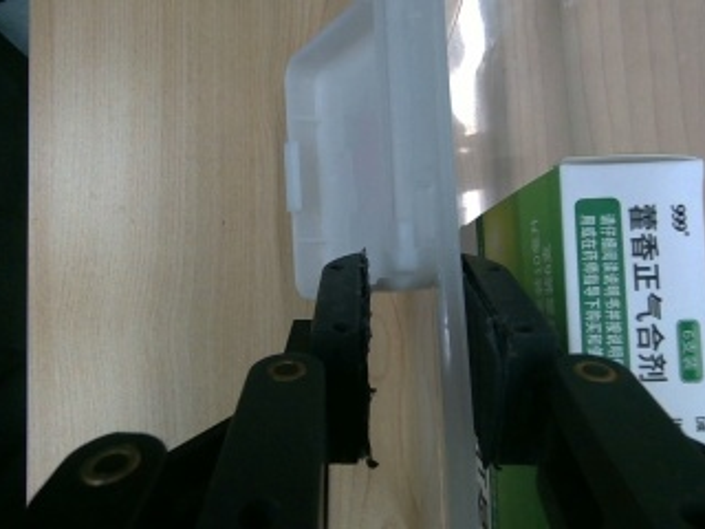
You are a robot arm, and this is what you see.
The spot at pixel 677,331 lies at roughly 8.8 centimetres from the camera.
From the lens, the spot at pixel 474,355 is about 8.0 centimetres away.
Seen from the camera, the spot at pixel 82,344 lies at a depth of 18.3 centimetres.
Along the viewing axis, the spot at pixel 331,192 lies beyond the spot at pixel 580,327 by 2.9 centimetres.
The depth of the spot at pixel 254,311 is 18.3 centimetres.
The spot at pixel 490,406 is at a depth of 7.5 centimetres.
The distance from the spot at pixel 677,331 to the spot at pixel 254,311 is 13.7 centimetres.
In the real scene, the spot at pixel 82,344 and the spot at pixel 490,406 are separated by 16.4 centimetres, point to point.
